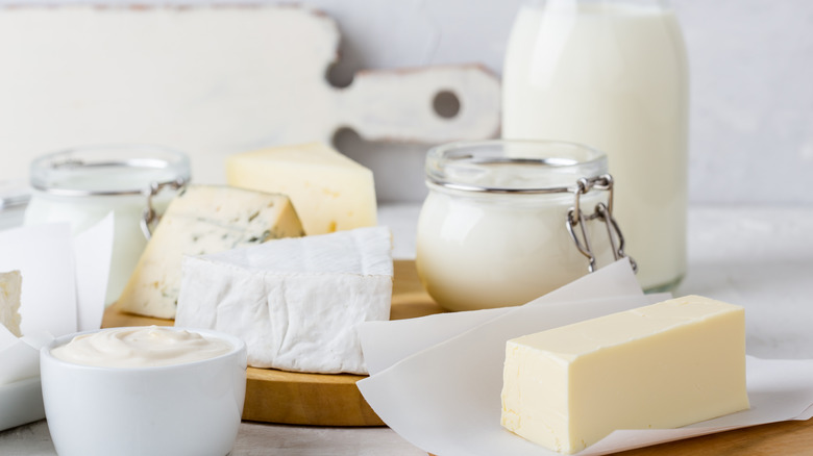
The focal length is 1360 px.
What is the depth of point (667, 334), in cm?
55.2
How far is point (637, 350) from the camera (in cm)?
54.4
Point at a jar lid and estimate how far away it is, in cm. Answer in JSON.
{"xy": [513, 167], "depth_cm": 70.0}
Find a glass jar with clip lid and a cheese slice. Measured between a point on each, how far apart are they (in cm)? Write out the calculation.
Glass jar with clip lid: pixel (514, 220), depth ≈ 64.9 cm
Cheese slice: pixel (294, 298), depth ≈ 59.8 cm
Offset across the image ≈ 10.7 cm
Depth offset = 64.9 - 59.8 = 5.1 cm
Distance = sqrt(offset across the image^2 + depth offset^2) = sqrt(10.7^2 + 5.1^2) = 11.9 cm
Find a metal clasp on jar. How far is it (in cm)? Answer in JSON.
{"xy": [596, 214], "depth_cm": 66.2}
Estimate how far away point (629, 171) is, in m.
0.744
